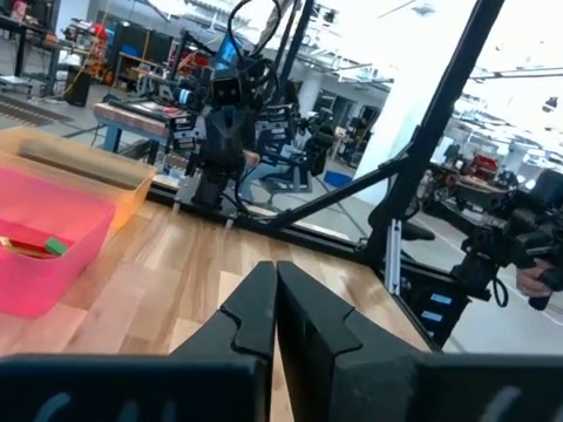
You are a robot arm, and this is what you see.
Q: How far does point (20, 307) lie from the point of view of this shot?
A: ~12.6in.
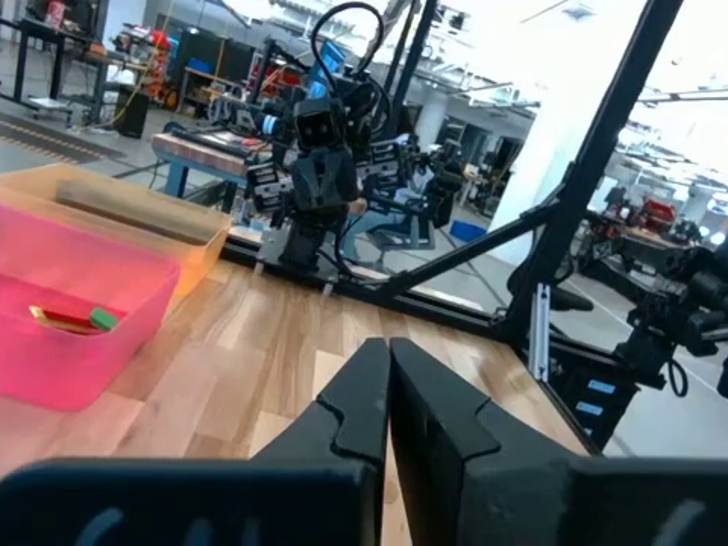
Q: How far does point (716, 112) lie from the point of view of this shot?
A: ~166.9in.
